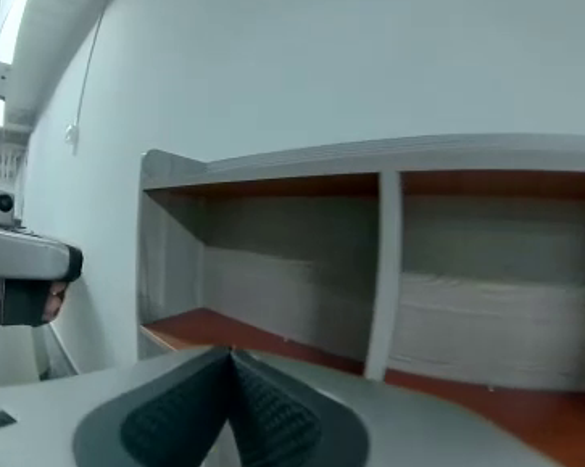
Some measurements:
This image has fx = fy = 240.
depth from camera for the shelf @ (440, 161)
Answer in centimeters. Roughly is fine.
15 centimeters
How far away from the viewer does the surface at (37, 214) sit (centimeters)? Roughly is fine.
135 centimeters
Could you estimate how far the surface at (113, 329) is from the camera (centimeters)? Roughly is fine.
61 centimeters
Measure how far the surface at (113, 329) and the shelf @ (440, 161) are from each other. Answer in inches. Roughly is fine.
34 inches
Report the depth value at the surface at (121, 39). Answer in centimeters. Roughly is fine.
63 centimeters
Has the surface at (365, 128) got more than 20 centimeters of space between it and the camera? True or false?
true
